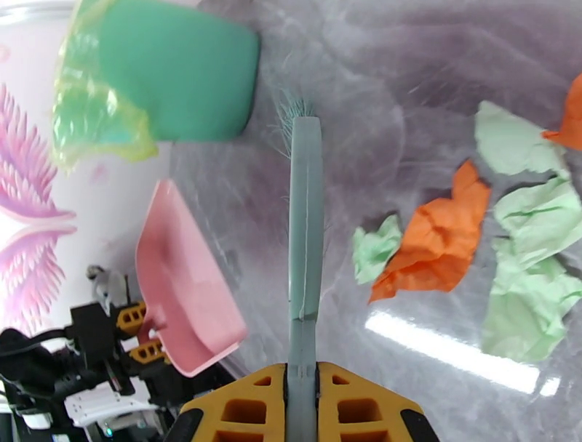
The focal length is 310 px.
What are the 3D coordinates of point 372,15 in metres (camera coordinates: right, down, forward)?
(0.072, -0.202, 0.242)

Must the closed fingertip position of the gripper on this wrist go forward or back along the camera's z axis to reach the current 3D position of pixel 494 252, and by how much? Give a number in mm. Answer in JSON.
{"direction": "forward", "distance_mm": 97}

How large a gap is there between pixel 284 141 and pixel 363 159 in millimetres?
113

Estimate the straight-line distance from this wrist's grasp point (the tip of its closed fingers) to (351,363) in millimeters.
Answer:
231

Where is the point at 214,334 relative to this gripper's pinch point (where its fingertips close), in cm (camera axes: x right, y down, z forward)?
(-7.2, 4.4, 14.8)

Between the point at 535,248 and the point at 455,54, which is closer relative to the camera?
the point at 535,248

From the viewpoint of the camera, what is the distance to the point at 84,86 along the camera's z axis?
0.22m

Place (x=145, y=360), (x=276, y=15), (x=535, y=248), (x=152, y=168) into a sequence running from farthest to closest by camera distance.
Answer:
(x=152, y=168)
(x=276, y=15)
(x=145, y=360)
(x=535, y=248)

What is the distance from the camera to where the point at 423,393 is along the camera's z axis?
22.9 cm

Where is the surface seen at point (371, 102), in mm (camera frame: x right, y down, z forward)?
(66, -108, 258)

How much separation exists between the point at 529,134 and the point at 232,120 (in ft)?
1.12

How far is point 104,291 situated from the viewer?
0.56m

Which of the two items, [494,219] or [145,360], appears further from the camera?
[145,360]

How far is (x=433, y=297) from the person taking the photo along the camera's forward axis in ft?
0.74

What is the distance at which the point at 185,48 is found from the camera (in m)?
0.29

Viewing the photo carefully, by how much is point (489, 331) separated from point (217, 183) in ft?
1.38

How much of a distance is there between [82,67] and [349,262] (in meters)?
0.33

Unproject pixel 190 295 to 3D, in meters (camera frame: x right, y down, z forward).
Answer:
(-0.097, 0.066, 0.261)

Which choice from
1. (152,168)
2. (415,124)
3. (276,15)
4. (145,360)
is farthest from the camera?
(152,168)

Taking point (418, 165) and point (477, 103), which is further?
point (418, 165)

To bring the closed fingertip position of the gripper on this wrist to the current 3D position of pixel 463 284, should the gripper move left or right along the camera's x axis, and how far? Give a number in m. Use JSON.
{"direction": "right", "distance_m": 0.123}

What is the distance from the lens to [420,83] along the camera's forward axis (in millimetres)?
218

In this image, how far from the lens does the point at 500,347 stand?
0.18m

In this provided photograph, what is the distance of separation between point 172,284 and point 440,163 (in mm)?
273

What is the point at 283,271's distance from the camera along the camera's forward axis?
364 millimetres

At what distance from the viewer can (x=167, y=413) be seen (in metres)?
1.12

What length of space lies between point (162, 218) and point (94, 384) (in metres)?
0.21
